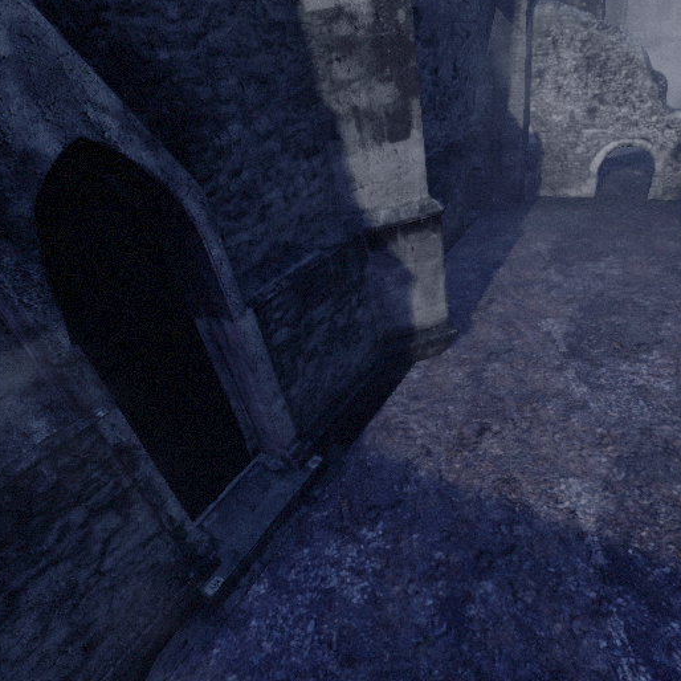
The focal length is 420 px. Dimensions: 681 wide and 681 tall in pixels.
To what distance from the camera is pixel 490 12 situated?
384 inches

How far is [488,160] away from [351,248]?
8.10 m

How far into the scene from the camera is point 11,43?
8.27ft

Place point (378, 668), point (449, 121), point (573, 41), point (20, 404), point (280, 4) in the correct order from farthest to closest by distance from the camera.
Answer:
point (573, 41), point (449, 121), point (280, 4), point (378, 668), point (20, 404)

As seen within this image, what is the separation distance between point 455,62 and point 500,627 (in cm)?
971

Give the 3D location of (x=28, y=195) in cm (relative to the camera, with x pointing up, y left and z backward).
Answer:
(92, 196, -272)

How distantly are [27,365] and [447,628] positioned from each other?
4018 mm

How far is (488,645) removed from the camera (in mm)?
3599

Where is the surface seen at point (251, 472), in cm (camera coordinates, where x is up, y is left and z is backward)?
(-167, 113, -547)

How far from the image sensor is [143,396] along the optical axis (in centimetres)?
422

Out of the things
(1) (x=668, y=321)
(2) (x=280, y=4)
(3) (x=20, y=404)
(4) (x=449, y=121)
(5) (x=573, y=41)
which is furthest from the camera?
(5) (x=573, y=41)

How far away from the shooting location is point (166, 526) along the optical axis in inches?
159

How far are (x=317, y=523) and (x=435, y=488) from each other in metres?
1.42

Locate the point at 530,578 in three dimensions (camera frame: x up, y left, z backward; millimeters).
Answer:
(-2210, -1778, -3948)

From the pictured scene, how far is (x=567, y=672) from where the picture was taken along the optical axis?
3343 mm

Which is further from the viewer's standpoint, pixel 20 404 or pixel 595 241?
pixel 595 241

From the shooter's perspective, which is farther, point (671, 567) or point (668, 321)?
point (668, 321)

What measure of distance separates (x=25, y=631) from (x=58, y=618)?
0.70 feet

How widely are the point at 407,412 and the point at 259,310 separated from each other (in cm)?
275

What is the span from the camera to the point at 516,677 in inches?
133

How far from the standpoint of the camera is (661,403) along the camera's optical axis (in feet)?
17.2

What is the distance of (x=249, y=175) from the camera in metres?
4.36

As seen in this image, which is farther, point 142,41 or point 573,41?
point 573,41
